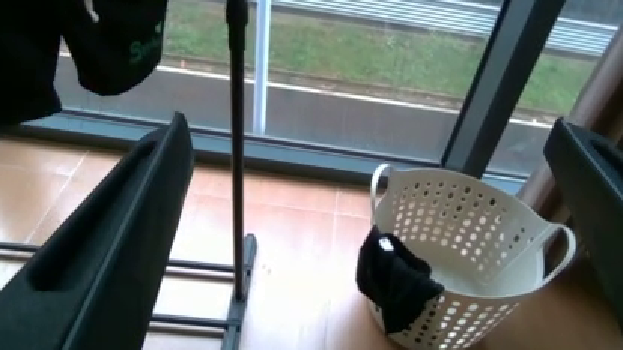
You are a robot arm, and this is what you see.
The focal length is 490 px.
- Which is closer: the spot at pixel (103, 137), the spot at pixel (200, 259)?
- the spot at pixel (200, 259)
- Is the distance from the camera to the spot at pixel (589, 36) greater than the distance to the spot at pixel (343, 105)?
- no
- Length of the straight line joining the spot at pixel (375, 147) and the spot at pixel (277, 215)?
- about 1.4 feet
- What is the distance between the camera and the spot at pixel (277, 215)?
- about 4.9 feet
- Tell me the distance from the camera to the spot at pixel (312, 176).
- about 5.3 feet
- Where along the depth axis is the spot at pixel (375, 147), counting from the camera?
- about 5.4 feet
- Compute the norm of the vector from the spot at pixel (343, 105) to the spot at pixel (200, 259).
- about 2.1 feet
